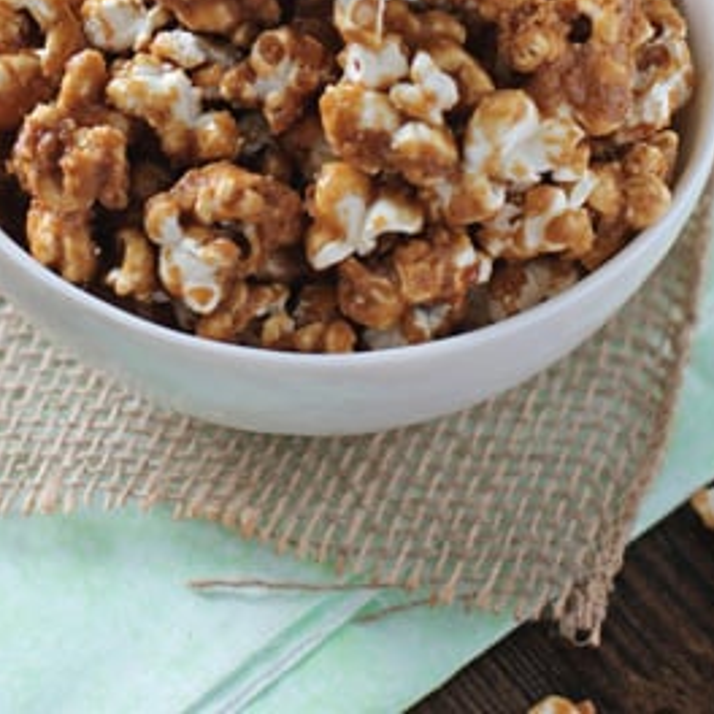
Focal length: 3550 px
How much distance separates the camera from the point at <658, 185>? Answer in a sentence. The estimated depth of the point at <658, 185> from the camera is 24.3 in.
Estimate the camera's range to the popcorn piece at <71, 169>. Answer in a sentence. Looking through the camera, the popcorn piece at <71, 169> is about 23.8 in away.
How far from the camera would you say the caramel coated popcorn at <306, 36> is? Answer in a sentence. The caramel coated popcorn at <306, 36> has a depth from the camera of 24.1 in.
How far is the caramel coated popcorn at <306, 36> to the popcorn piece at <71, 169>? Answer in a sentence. Measured in 3D, the distance from the caramel coated popcorn at <306, 36> to the popcorn piece at <71, 169> is 1.8 in.
